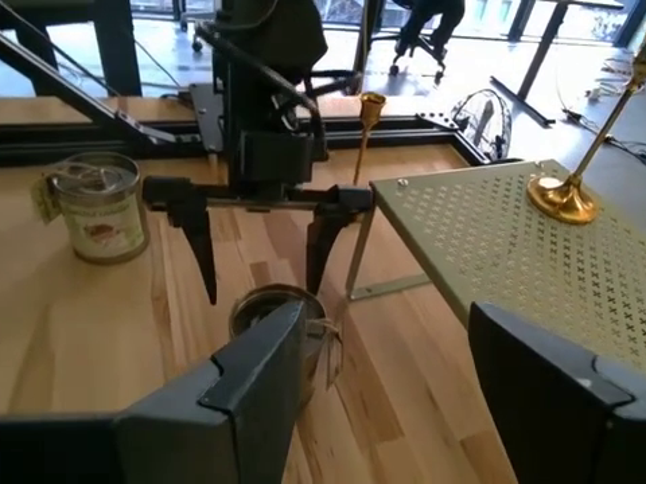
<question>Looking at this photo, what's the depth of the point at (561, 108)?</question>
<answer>Approx. 3180 mm</answer>
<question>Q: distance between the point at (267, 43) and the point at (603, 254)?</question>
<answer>Approx. 309 mm</answer>
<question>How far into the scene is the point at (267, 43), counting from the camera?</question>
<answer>Approx. 287 mm</answer>
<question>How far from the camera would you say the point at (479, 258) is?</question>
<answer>Approx. 322 mm</answer>
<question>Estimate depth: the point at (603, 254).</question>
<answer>Approx. 343 mm</answer>
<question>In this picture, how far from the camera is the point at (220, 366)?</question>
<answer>Approx. 71 mm</answer>
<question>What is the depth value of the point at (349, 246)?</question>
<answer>Approx. 538 mm</answer>
